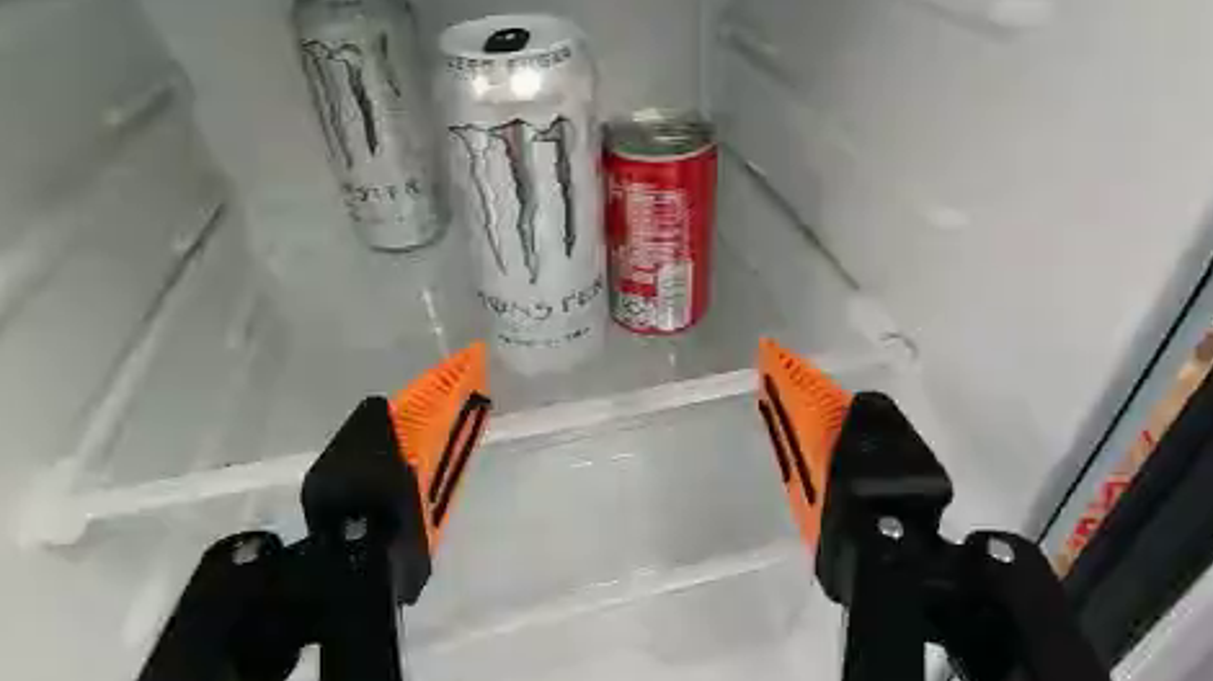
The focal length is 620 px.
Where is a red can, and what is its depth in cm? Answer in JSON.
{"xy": [659, 153], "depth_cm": 27.0}
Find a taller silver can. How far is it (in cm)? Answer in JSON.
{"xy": [517, 70], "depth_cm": 22.2}
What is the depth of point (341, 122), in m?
0.34
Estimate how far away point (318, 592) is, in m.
0.11
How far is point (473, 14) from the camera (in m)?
0.42
